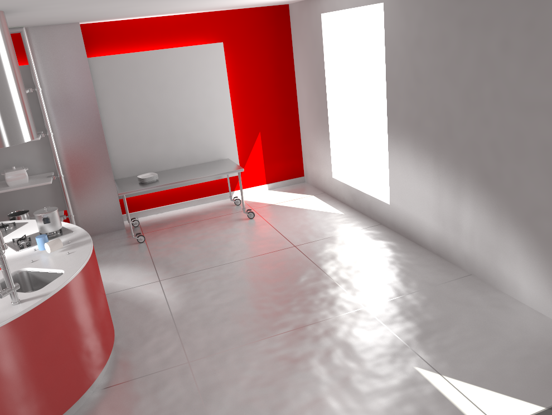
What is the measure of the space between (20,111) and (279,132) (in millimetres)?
4176

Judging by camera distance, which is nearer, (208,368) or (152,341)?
(208,368)

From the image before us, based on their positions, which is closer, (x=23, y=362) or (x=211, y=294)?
(x=23, y=362)

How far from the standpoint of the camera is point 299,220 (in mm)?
6206

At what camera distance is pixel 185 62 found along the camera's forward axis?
6.37 m

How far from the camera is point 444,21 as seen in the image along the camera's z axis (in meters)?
4.11

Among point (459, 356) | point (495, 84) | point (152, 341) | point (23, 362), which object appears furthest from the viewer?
point (152, 341)

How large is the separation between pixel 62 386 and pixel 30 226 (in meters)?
1.72

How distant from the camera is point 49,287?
3.10 m

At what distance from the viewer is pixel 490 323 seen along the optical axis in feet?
12.3

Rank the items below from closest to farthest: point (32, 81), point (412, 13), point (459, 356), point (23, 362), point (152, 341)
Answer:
point (23, 362), point (459, 356), point (152, 341), point (412, 13), point (32, 81)

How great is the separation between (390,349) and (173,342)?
1694mm

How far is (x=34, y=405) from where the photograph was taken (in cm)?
296

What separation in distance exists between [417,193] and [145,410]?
3.24 metres

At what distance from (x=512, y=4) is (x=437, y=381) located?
2.62m

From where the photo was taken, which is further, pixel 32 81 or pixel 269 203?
pixel 269 203

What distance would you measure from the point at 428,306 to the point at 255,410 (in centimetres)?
173

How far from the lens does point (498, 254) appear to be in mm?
4096

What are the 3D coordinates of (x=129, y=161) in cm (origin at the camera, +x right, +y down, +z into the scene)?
(-191, -60, 645)

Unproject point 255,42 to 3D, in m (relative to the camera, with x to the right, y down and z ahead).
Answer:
(-0.29, -2.30, 6.92)

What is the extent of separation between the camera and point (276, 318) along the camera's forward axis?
163 inches

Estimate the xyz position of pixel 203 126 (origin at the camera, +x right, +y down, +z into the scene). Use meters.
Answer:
(-0.98, -1.09, 6.68)

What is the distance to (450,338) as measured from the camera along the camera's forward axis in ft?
11.9
